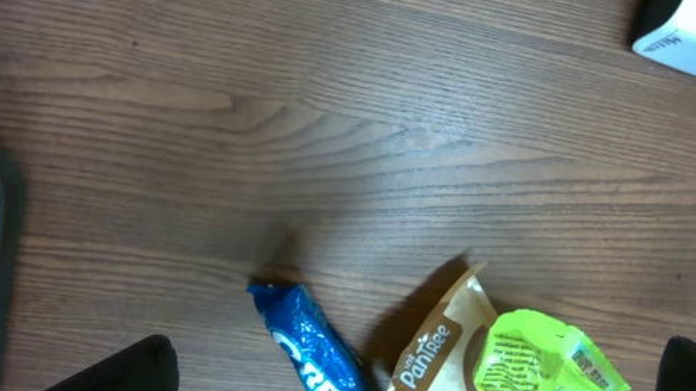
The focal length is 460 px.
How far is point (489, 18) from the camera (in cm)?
36.1
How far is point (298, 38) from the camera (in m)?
0.339
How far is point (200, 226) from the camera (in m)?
0.344
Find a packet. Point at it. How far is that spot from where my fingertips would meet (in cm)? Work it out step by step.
Where the fingertips would meet: at (406, 363), depth ~ 9.5 cm
Packet: at (322, 359), depth ~ 32.7 cm
Forward = object depth - fingertip depth = 32.7 - 9.5 = 23.2 cm
Right of the fingertips ~ -6.2 cm
Down from the fingertips ~ 8.0 cm
Total distance = sqrt(forward**2 + right**2 + down**2) = sqrt(23.2**2 + (-6.2)**2 + 8.0**2) = 25.3 cm
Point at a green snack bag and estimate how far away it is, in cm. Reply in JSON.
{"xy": [544, 373], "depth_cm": 31.0}
